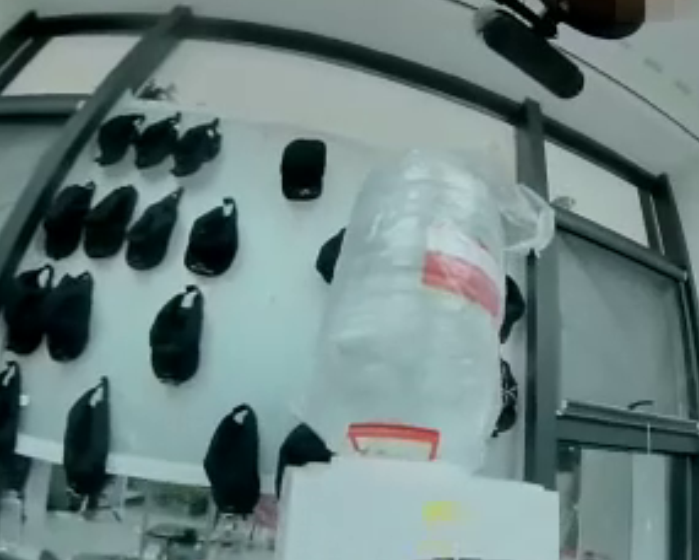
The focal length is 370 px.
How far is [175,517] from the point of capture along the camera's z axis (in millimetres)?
820

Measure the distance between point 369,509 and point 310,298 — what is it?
0.854 metres

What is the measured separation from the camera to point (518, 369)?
105.6 cm

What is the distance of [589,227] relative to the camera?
1.340 m

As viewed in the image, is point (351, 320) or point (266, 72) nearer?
point (351, 320)

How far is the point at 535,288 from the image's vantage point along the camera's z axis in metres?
1.146

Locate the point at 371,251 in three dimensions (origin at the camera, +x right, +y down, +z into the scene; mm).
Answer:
(28, -37, 495)

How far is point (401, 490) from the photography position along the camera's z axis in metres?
0.291

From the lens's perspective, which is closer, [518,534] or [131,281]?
[518,534]

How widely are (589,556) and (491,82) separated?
81.59 inches

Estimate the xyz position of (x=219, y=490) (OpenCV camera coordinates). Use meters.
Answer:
(-0.330, 0.470, 0.788)

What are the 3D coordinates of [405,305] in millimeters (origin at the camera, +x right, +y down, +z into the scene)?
(66, 29, 438)

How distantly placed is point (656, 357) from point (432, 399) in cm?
136.3

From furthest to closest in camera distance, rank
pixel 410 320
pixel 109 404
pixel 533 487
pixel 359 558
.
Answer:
pixel 109 404 > pixel 410 320 > pixel 533 487 > pixel 359 558

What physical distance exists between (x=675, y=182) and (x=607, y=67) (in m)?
0.746

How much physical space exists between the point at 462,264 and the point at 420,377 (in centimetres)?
16.3

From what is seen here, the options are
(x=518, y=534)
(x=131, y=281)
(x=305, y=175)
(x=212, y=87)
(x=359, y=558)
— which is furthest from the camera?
(x=212, y=87)

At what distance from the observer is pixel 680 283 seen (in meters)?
1.328

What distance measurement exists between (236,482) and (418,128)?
1.440 m

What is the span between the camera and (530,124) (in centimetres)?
158.1

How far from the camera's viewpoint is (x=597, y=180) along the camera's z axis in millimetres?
1657

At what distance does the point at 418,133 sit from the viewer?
5.042ft

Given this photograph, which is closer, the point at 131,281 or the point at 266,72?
the point at 131,281
